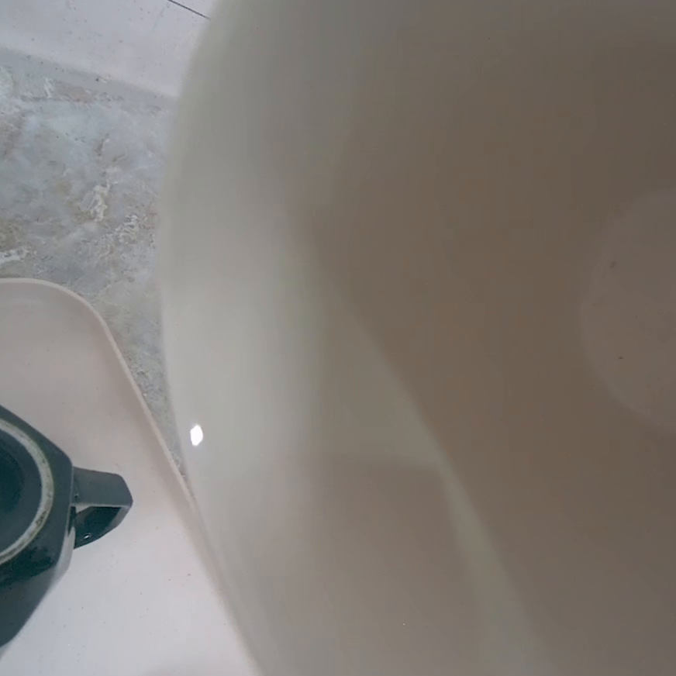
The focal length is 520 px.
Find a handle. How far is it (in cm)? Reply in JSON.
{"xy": [101, 493], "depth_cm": 21.5}
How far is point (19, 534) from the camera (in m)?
0.147
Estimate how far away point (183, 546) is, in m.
0.290
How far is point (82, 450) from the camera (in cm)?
27.7
